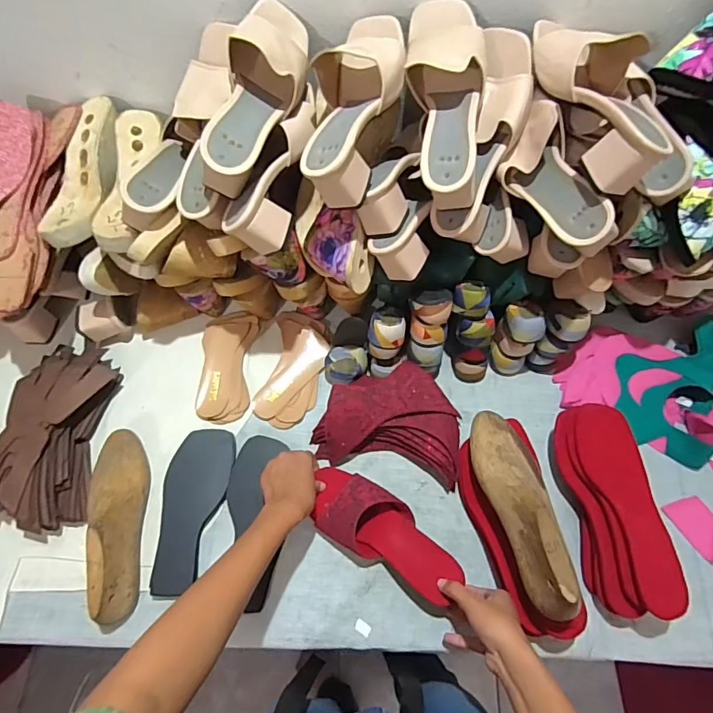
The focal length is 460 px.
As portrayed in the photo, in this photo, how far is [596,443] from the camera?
0.586m

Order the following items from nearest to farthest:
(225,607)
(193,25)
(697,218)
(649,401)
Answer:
(225,607), (697,218), (193,25), (649,401)

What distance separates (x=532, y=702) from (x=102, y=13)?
0.876 meters

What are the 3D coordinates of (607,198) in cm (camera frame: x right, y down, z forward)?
(26.1, -16.3, 47.6)

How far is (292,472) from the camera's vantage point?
1.813 feet

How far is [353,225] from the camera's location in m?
0.550

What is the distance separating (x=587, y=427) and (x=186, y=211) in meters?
0.567

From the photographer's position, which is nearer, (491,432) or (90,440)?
(491,432)

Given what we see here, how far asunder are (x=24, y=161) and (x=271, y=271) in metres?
0.362

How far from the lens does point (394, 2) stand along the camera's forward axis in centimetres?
53.0

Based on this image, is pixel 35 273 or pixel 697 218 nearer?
pixel 697 218

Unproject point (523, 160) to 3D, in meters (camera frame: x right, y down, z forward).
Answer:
(0.193, -0.227, 0.531)

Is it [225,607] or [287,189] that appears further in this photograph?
[287,189]

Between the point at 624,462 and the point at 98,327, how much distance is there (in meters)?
0.769

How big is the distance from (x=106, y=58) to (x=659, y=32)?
0.698m

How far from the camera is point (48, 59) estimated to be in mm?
629

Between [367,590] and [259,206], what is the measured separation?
1.579 feet

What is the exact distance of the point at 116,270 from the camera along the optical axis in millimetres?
652

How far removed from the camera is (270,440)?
0.663 m

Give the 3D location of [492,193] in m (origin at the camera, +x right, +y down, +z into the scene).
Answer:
(0.171, -0.204, 0.579)

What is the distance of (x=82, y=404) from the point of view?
654mm

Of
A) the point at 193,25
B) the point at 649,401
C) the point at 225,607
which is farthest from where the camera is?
the point at 649,401

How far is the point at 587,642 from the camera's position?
547 millimetres
